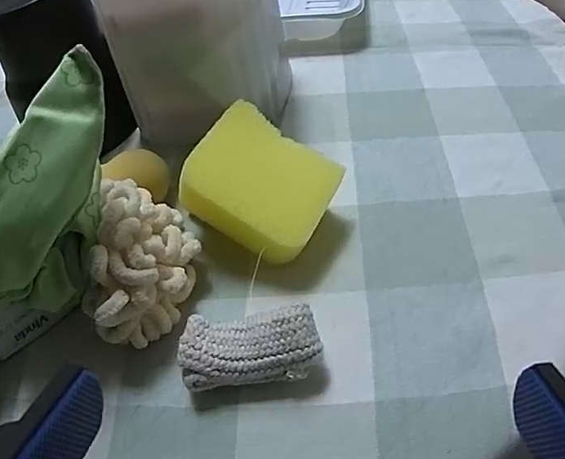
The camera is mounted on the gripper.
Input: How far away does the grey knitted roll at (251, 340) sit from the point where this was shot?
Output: Approximately 18.1 centimeters.
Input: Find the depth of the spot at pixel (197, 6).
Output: Maybe 22.5 centimeters.
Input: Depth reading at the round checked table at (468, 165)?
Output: Somewhere near 25.9 centimeters.
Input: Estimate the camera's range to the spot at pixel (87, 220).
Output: 18.2 centimeters.
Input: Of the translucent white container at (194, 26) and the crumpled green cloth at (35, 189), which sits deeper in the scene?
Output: Farther: the translucent white container
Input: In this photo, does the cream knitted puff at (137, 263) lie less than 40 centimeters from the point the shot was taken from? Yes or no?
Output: yes
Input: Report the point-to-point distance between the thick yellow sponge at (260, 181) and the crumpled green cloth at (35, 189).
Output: Roughly 9.6 centimeters in a straight line.
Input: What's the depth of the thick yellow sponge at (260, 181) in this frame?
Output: Somewhere near 21.7 centimeters.
